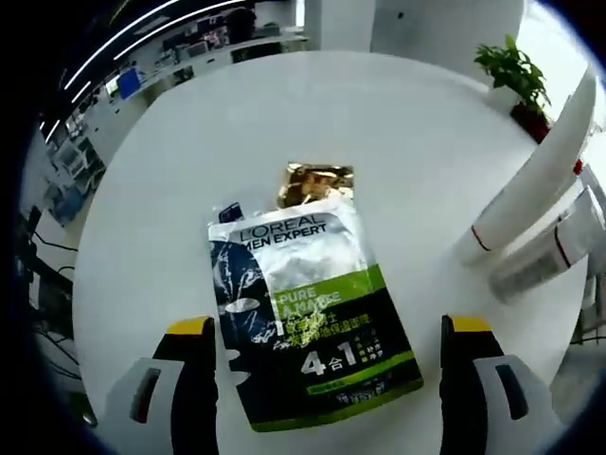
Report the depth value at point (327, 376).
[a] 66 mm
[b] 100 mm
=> [b] 100 mm
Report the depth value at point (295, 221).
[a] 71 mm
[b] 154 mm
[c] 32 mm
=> [b] 154 mm
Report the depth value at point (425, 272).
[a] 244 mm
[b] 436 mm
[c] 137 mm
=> [c] 137 mm
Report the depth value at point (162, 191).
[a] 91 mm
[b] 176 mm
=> [b] 176 mm
